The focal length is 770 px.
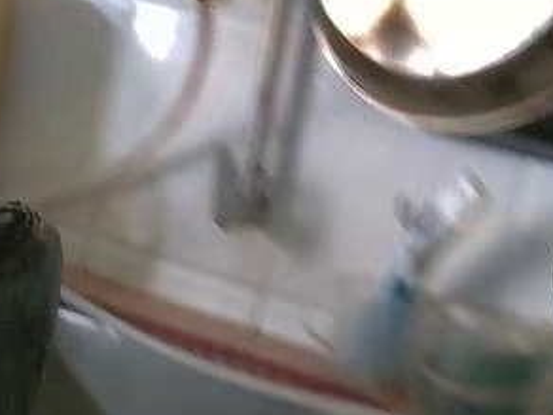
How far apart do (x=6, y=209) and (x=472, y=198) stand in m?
0.494

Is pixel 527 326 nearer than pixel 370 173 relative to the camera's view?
Yes

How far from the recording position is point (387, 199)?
25.92 inches

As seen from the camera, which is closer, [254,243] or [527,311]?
[527,311]

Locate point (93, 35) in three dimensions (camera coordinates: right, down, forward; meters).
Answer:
(-0.179, -0.169, 0.740)

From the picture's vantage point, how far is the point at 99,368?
2.172ft

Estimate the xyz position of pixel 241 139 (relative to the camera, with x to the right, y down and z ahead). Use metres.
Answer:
(-0.032, -0.063, 0.698)

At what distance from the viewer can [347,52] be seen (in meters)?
0.612

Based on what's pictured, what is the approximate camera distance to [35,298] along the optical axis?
89 millimetres

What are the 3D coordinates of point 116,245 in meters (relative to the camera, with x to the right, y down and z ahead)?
(-0.159, 0.037, 0.751)

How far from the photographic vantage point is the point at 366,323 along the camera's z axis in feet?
2.000

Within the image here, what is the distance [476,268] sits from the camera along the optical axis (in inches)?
25.18

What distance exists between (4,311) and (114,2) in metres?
0.697

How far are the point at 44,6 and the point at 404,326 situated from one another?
0.471 meters

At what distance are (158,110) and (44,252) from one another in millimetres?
642

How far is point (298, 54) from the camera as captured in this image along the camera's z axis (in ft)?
2.201

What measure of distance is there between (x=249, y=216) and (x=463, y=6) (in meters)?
0.241

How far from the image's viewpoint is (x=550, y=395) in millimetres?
536

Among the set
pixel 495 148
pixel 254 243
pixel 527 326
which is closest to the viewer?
pixel 527 326

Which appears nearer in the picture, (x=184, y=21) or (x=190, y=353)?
(x=190, y=353)

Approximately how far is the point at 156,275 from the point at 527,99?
1.238ft

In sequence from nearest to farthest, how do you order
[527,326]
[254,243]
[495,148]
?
[527,326] → [495,148] → [254,243]

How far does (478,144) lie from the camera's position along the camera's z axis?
24.84 inches
